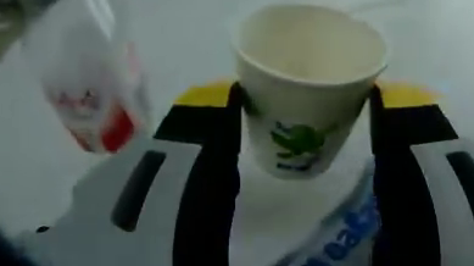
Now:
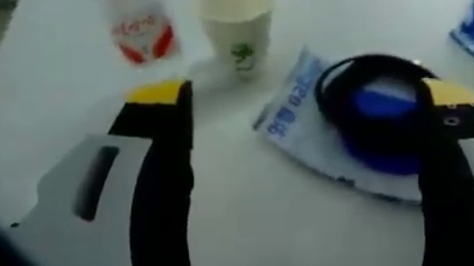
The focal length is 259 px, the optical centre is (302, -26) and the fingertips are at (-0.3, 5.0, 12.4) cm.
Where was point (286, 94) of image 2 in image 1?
[325, 242]
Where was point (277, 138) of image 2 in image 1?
out of view
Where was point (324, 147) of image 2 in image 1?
out of view
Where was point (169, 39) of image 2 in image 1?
[130, 129]
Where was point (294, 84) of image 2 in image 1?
[341, 227]
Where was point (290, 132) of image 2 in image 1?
out of view
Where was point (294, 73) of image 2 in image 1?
[345, 207]
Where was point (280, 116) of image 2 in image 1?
out of view
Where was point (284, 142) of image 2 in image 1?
out of view
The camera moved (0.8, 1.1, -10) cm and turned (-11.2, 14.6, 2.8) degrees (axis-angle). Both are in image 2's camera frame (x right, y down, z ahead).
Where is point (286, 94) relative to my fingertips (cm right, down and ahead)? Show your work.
Same point in image 1: (325, 242)
Lens distortion: too large to triangulate
Depth ≈ 19.5 cm
Right of the camera ≈ -1.3 cm
Down from the camera ≈ 9.8 cm
From the fingertips = (right, down, depth) - fingertips = (-1.3, 9.8, 19.5) - (-0.3, 5.0, 12.4) = (-1.0, 4.8, 7.1) cm
Is that point where the fingertips would close? no
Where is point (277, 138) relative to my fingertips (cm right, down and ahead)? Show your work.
Same point in image 1: out of view, so can't triangulate
Depth ≈ 16.6 cm
Right of the camera ≈ -1.9 cm
Down from the camera ≈ 12.4 cm
From the fingertips = (right, down, depth) - fingertips = (-1.9, 12.4, 16.6) - (-0.3, 5.0, 12.4) = (-1.6, 7.4, 4.2) cm
Is that point where the fingertips would close? no
